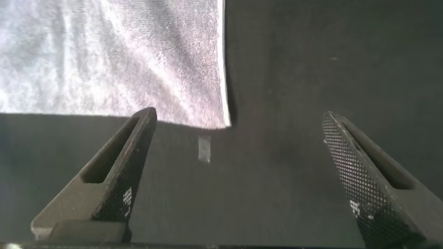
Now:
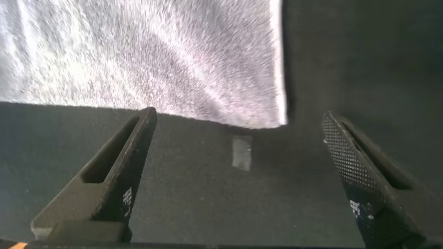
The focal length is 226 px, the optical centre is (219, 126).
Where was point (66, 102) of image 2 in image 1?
[82, 113]
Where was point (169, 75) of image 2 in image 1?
[157, 94]
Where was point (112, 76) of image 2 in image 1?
[119, 94]
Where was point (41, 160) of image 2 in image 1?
[52, 160]
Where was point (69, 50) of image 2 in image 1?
[92, 77]
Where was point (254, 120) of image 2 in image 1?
[210, 123]
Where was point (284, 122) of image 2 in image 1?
[229, 124]
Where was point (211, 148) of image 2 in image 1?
[183, 145]
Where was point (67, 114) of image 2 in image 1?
[81, 122]
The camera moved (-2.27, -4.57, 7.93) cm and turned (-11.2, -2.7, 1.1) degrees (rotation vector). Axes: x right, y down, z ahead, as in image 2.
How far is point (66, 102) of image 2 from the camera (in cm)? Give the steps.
Same point in image 1: (82, 113)
Lens distortion: small
With the camera's turn undone = (82, 113) rotated by (11.2, 2.7, -1.1) degrees = (92, 71)
Parallax in y = 71 − 102 = -31 px
Pixels from centre = 71 − 126 = -55 px
Depth = (focal length × move down − pixels from centre × move ahead) ÷ parallax = (226 × (-4.57) − (-55) × 7.93) ÷ (-31) = (-1032.82 − (-436.15)) ÷ (-31) = -596.67 ÷ (-31) = 19.2 cm
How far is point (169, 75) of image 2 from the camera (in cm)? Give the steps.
Same point in image 1: (157, 94)
Lens distortion: small
With the camera's turn undone = (157, 94) rotated by (11.2, 2.7, -1.1) degrees = (165, 49)
Parallax in y = 49 − 75 = -26 px
Pixels from centre = 49 − 126 = -77 px
Depth = (focal length × move down − pixels from centre × move ahead) ÷ parallax = (226 × (-4.57) − (-77) × 7.93) ÷ (-26) = (-1032.82 − (-610.61)) ÷ (-26) = -422.21 ÷ (-26) = 16.2 cm
